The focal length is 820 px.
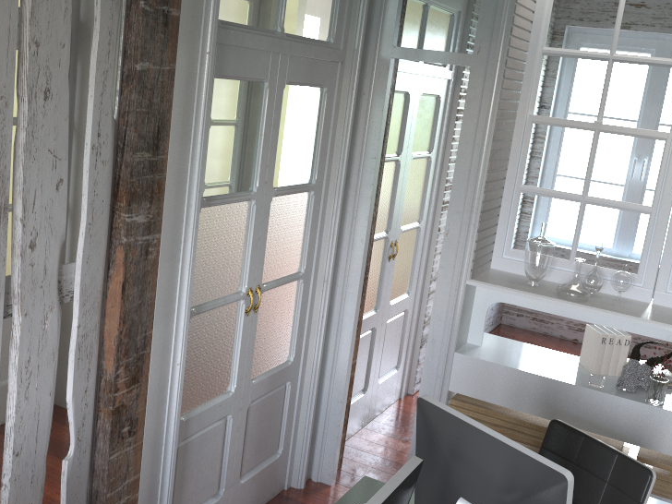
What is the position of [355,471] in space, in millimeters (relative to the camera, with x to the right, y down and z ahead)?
(104, 1161, 4355)

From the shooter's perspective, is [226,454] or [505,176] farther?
[505,176]

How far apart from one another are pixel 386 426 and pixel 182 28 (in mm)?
3114

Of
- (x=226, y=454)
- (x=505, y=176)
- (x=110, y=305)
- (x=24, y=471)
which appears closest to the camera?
(x=24, y=471)

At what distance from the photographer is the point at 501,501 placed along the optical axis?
6.59 feet

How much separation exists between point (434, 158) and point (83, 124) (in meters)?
2.10

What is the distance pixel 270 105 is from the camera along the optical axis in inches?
125

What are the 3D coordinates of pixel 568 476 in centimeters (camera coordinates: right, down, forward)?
(52, 50, 187)

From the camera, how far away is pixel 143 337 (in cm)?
267

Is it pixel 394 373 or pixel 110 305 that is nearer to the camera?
pixel 110 305

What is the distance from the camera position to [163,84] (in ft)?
8.16

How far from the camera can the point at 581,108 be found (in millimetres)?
3737

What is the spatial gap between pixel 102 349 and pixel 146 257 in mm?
325

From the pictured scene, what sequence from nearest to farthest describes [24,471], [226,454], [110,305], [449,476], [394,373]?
[449,476] < [24,471] < [110,305] < [226,454] < [394,373]

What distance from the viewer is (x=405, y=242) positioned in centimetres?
497

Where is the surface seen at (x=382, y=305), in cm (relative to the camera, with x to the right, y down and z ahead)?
(27, 31, 478)

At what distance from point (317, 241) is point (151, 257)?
1.28m

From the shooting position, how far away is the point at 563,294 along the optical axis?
356cm

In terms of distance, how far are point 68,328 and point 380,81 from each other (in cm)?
222

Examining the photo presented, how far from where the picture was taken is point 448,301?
3.75 m

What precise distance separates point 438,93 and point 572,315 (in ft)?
5.78

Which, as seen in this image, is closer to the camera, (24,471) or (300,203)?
(24,471)

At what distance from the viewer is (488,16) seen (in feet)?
11.5
